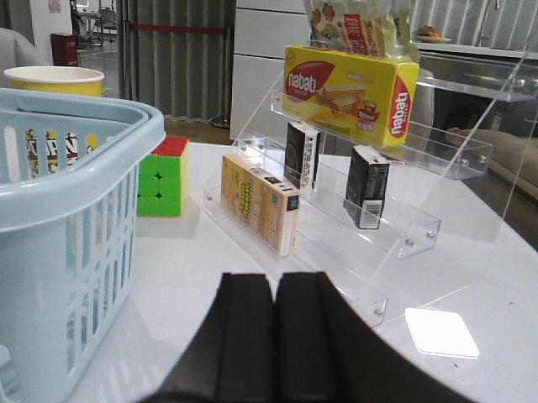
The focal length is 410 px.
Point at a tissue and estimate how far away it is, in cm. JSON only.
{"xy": [367, 185], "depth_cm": 40.5}
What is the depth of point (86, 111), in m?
0.380
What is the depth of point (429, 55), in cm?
46.2
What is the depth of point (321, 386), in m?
0.074
